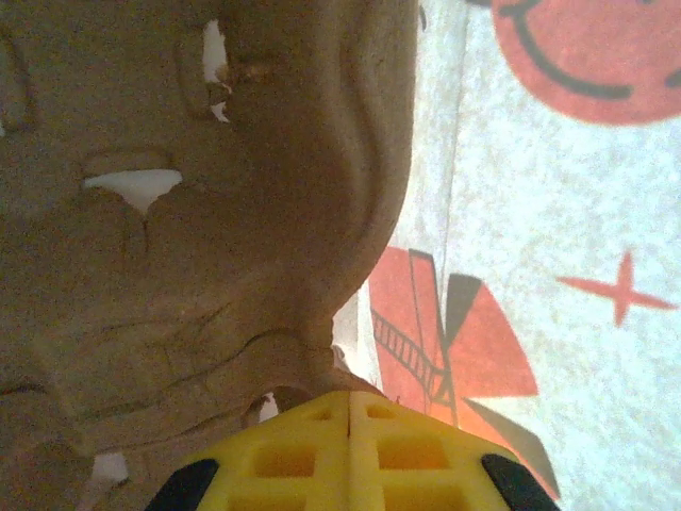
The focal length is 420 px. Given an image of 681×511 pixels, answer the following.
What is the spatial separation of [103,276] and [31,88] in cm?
4.0

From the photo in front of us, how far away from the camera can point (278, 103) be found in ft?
0.295

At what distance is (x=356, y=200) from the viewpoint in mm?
90

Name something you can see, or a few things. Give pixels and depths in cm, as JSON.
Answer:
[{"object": "brown pulp cup carrier", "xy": [161, 213], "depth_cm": 9.8}]

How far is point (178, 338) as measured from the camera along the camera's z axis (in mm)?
97

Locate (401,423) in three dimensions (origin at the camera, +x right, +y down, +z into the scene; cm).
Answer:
(1.1, 3.0, 7.3)

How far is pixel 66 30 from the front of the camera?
0.081 metres

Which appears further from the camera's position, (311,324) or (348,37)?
(311,324)

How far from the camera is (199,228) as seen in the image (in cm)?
9.8

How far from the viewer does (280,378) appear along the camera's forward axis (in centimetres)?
10.3

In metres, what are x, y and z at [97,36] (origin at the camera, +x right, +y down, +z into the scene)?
(-0.049, -0.044, 0.083)

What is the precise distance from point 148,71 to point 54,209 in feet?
0.121

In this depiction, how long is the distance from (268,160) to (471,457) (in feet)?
0.238

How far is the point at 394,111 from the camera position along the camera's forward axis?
8.5cm

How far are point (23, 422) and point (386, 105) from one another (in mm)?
108

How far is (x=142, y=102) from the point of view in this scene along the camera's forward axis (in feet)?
0.297
